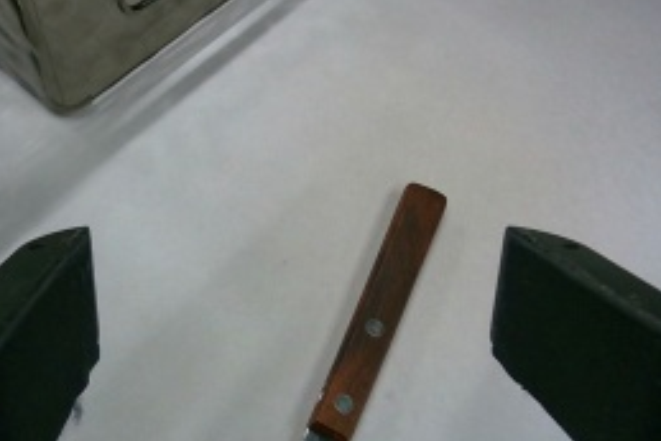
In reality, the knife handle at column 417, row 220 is 1.5 cm wide.
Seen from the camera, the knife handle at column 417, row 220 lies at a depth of 20.0 cm.
